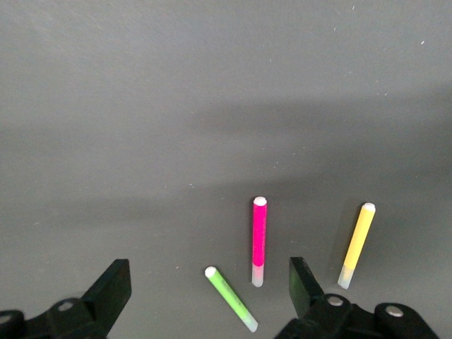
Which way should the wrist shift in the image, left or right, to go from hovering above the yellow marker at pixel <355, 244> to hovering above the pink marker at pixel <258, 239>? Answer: left
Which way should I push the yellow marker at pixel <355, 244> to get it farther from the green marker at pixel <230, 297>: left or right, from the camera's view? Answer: right
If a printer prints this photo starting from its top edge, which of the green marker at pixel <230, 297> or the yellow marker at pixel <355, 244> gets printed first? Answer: the yellow marker
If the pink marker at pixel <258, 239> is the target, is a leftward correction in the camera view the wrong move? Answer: yes
